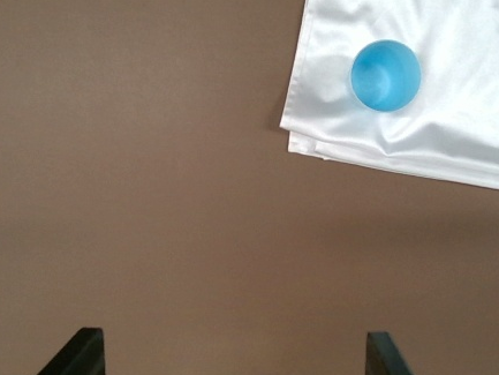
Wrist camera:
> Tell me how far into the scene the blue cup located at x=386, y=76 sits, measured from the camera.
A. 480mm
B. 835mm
A.
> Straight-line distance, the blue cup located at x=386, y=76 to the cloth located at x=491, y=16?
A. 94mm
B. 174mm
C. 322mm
B.
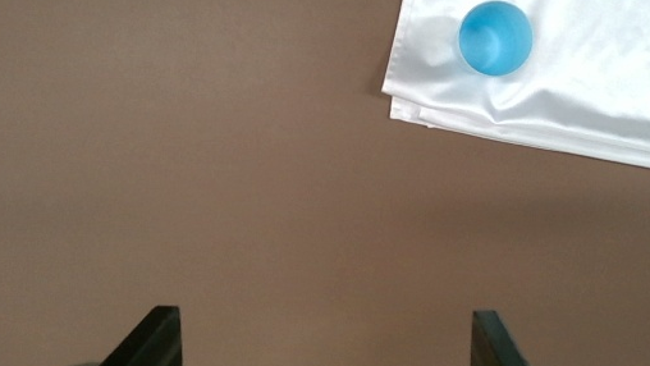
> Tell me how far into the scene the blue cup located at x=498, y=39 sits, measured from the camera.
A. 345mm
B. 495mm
B.
